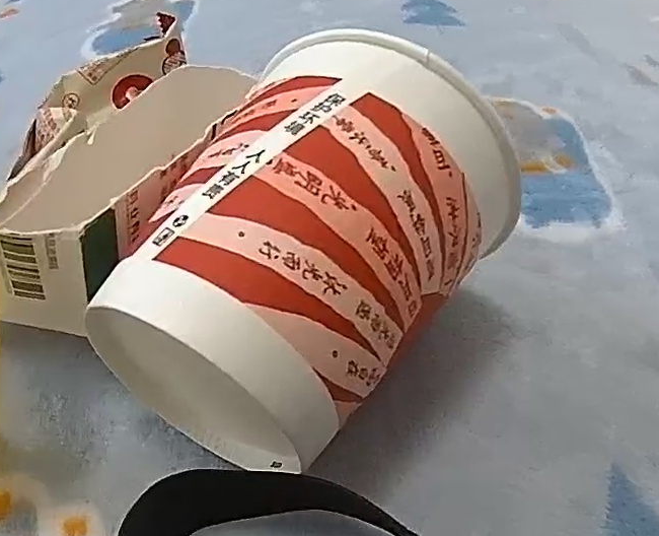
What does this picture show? A paper cup lies on its side next to an open, torn carton on a patterned cloth, with a dark curved shape at the bottom edge.
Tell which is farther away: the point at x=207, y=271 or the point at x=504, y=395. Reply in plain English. Between the point at x=207, y=271 and the point at x=504, y=395, the object deeper in the scene is the point at x=504, y=395.
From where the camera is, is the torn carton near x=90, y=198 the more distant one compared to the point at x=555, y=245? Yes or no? no
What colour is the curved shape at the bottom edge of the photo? It is black.
